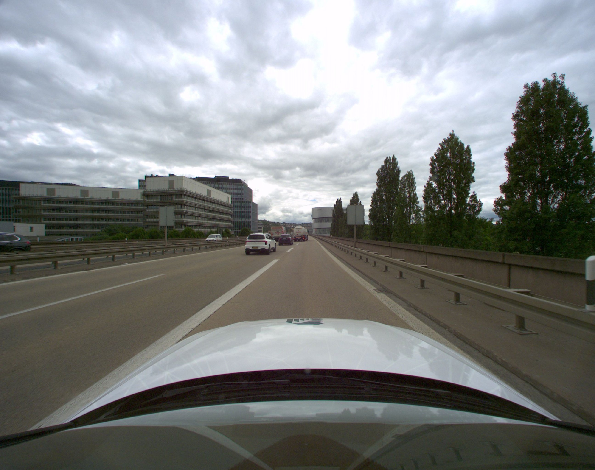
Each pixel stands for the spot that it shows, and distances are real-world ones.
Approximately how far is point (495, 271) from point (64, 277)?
12.9 m

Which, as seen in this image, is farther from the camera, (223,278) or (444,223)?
(444,223)

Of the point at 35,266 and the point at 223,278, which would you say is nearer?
the point at 223,278

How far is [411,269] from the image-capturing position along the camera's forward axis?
5814 mm

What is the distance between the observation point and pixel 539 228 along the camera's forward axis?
14.0 m

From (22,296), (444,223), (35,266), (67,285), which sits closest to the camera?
(22,296)

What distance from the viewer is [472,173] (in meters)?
23.9

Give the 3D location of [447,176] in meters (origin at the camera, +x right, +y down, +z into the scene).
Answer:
(15.37, -6.00, 23.46)

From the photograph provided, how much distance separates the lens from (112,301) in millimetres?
5007

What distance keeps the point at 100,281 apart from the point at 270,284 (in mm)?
5494

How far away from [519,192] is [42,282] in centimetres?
2486

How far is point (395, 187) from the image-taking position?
43.2 m

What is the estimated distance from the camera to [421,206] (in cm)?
3408

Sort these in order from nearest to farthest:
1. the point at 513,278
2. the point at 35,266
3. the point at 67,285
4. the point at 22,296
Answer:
the point at 513,278 < the point at 22,296 < the point at 67,285 < the point at 35,266

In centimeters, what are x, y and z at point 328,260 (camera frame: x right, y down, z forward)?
(155, 153, 1287)

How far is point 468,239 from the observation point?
73.5 ft

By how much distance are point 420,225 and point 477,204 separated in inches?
459

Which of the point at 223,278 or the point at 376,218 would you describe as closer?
the point at 223,278

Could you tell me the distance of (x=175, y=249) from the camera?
55.7 feet

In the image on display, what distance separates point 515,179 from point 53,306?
72.5 feet

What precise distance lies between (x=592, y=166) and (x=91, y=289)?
81.3 feet

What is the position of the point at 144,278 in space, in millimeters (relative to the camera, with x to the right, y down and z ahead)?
(-5446, 1518, 7709)

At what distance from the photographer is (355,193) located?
74161 mm
